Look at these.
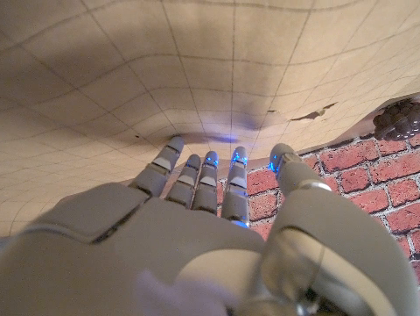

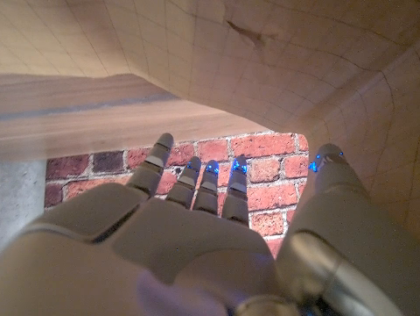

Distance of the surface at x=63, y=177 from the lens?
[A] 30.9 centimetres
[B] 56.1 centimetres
B
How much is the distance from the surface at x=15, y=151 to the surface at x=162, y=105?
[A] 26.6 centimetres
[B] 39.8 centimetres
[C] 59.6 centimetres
B
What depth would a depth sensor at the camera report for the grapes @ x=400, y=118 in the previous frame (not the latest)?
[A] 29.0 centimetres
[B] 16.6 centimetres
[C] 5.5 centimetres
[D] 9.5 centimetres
A
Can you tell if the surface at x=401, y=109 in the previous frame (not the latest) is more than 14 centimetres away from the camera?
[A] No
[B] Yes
B
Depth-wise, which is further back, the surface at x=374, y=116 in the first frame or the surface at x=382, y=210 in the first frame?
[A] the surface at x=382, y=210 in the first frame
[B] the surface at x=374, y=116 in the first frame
A
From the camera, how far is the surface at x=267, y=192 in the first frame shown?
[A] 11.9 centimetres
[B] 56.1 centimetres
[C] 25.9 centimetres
B
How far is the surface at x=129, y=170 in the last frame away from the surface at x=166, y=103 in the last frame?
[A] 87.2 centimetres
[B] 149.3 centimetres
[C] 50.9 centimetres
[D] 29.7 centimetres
D
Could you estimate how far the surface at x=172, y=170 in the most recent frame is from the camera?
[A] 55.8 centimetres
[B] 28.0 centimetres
A
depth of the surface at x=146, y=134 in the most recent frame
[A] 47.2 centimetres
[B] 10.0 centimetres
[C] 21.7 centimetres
A
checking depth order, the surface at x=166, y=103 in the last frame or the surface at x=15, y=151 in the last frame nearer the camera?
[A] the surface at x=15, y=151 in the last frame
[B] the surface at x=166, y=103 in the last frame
B
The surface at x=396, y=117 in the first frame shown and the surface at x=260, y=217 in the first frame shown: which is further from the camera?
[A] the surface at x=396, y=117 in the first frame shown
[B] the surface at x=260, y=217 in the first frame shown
B
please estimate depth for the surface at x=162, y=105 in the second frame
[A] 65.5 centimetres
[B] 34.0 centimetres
B
